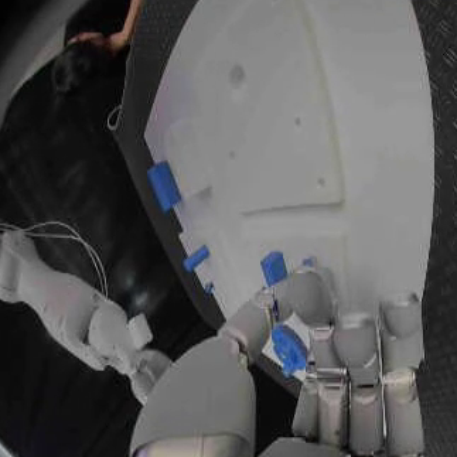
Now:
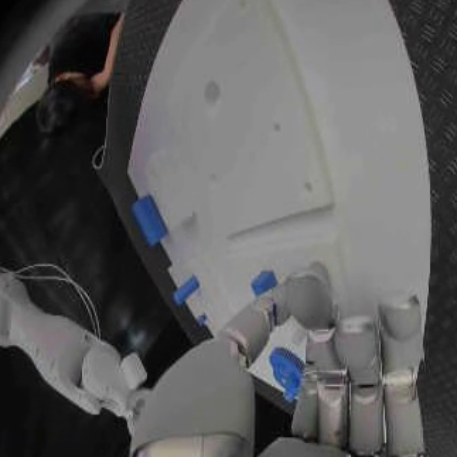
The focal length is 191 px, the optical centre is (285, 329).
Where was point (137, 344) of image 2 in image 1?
[142, 303]
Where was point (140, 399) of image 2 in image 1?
[144, 360]
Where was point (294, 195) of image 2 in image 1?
[308, 188]
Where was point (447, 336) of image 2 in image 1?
[438, 341]
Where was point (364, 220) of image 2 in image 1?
[371, 220]
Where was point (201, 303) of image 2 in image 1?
[209, 273]
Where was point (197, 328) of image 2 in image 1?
[203, 295]
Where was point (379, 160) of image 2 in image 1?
[390, 169]
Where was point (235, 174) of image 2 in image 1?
[253, 157]
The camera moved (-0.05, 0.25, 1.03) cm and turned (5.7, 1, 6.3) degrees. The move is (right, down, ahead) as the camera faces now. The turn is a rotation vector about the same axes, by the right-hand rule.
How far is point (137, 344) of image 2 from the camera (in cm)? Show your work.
Match in image 1: (142, 303)
Lens distortion: too large to triangulate
Depth ≈ 95.1 cm
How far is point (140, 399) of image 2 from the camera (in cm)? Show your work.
Match in image 1: (144, 360)
Lens distortion: too large to triangulate
Depth ≈ 29.3 cm
